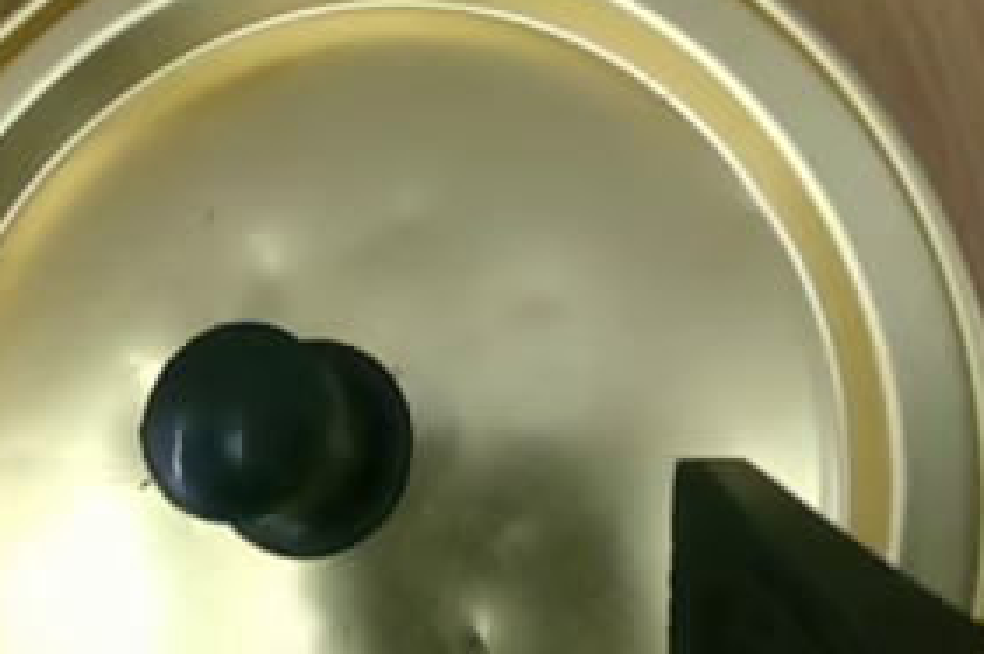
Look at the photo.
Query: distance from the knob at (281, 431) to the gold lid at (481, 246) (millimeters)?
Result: 44 millimeters.
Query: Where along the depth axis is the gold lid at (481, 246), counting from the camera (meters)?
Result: 0.185 meters.
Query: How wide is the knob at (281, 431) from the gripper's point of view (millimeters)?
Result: 25 millimeters.
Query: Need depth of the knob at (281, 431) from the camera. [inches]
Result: 6.0 inches.
